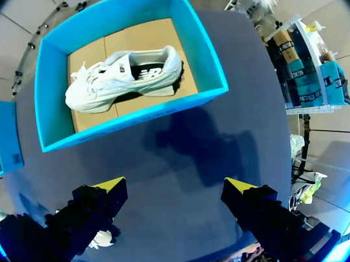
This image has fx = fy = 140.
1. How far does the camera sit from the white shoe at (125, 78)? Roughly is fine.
From the look of it, the white shoe at (125, 78) is 0.21 m from the camera.
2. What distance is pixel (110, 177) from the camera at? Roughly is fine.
The range from the camera to pixel (110, 177) is 0.33 m.
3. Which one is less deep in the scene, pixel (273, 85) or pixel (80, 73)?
Between pixel (273, 85) and pixel (80, 73), the lens is nearest to pixel (80, 73).
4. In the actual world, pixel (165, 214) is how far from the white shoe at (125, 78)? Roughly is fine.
The Euclidean distance from pixel (165, 214) to the white shoe at (125, 78) measures 0.36 m.
